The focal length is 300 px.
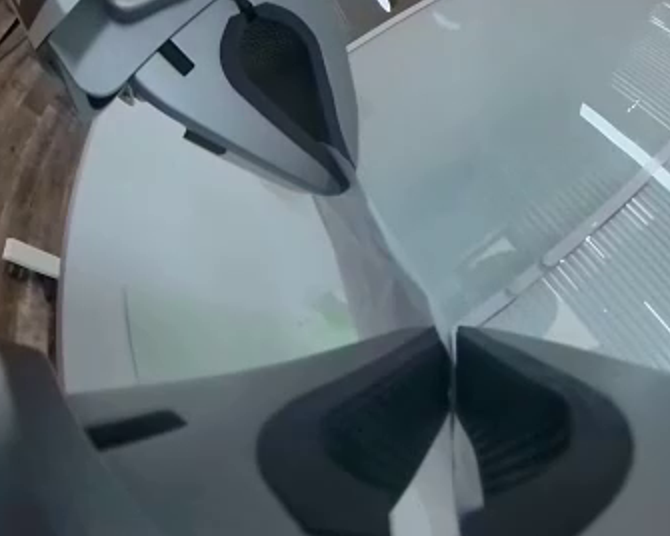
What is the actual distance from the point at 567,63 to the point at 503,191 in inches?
18.81

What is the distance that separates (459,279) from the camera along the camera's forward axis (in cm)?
66.1

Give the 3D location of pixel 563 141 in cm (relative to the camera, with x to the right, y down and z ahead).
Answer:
(54.9, -29.8, 54.8)

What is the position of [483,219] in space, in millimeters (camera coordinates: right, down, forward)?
(343, -106, 649)

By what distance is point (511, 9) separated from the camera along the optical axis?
0.680m

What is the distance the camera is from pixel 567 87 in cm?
54.9

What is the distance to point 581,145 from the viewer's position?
20.44 inches

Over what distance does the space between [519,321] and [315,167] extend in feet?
1.964

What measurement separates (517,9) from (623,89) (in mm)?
531

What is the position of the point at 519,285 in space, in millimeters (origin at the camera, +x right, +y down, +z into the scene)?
(378, 53, 567)

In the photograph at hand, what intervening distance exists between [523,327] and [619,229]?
0.309 m

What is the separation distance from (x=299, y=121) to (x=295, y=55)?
0.033 meters

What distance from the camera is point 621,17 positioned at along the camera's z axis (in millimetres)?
440

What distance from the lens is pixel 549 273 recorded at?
542mm

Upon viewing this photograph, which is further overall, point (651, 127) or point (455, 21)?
point (455, 21)

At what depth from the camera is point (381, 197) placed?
2.700 ft

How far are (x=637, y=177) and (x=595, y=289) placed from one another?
0.294 m

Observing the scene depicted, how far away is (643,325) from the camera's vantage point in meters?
0.410

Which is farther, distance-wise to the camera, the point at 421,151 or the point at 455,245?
the point at 421,151

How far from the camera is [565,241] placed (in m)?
0.524

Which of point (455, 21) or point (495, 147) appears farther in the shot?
point (455, 21)
